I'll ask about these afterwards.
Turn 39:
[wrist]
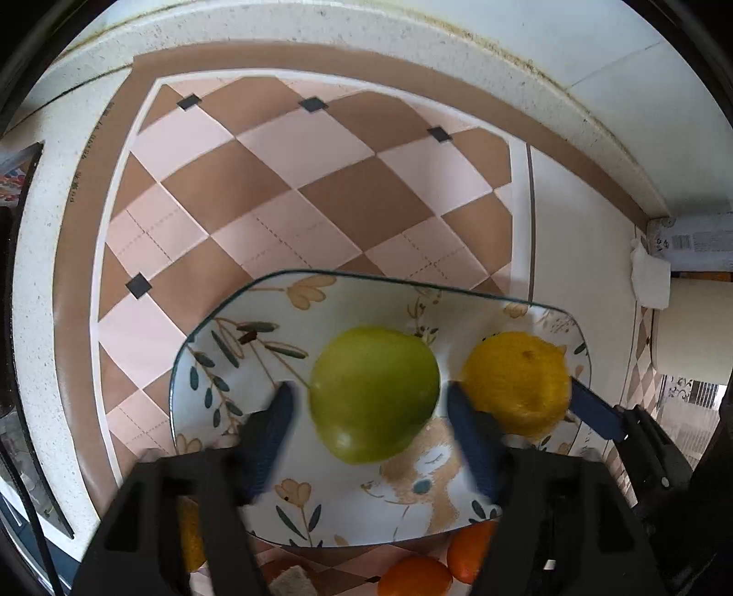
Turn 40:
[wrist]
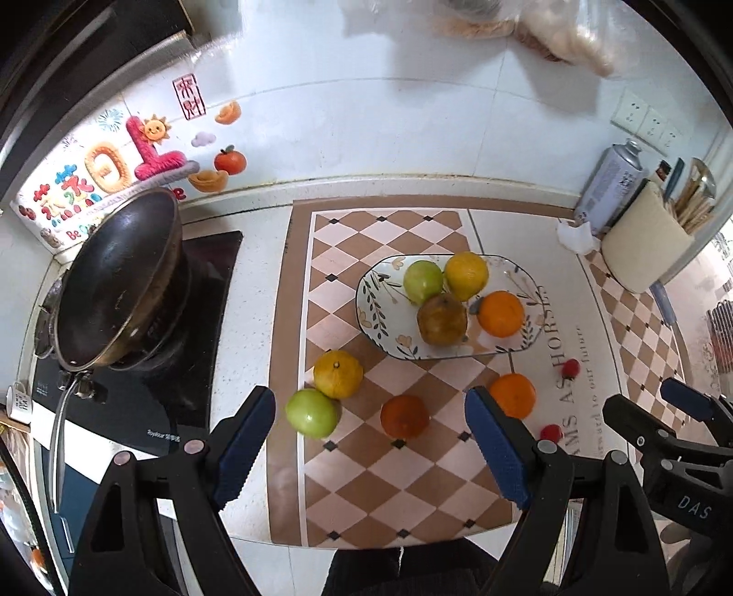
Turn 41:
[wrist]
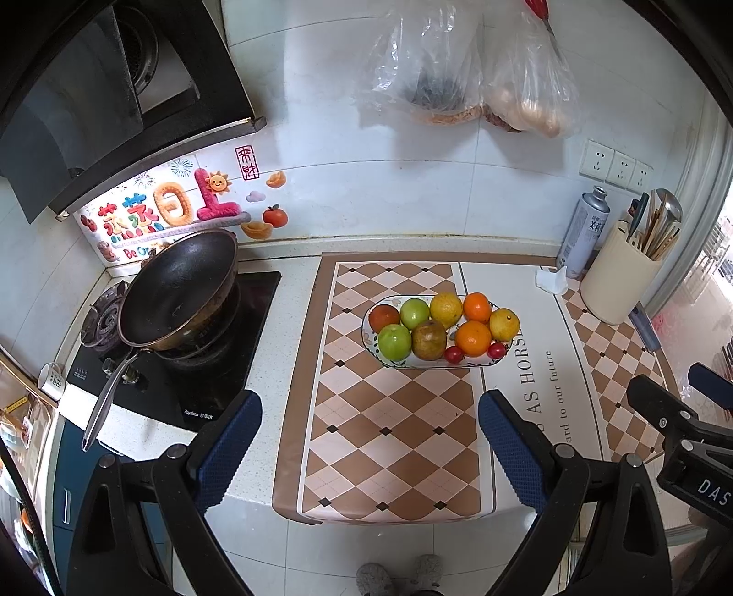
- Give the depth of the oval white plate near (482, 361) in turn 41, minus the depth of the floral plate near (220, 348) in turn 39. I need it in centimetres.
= 33.0
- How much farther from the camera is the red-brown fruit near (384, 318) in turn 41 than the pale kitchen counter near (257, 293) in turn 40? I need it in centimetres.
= 6.2
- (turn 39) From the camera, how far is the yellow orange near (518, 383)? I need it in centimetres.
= 10.9
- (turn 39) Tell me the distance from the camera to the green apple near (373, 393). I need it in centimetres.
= 9.4
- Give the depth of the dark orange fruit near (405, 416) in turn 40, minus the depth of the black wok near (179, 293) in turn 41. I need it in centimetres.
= -25.6
